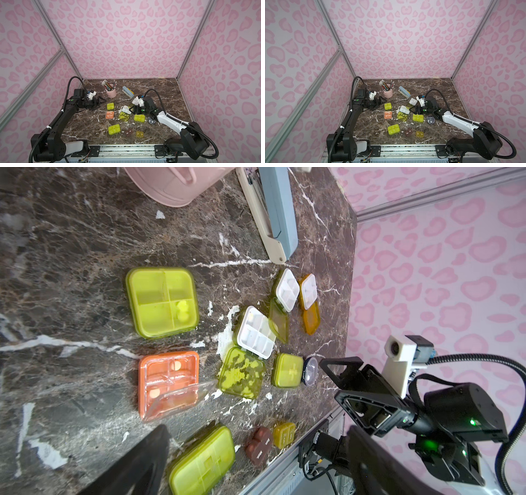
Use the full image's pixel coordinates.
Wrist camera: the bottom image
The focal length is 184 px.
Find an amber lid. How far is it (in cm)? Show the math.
Pixel: (312, 320)
Endpoints: (309, 307), (313, 333)
Apparent size = sqrt((313 - 309)^2 + (333 - 307)^2) = 26 px
Real size: about 7.1 cm
Distance = focal length * real size / apparent size = 184 * 7.1 / 26 = 50.2 cm
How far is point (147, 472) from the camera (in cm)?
7.5
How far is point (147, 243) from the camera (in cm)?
20.0
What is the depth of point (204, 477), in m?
0.255
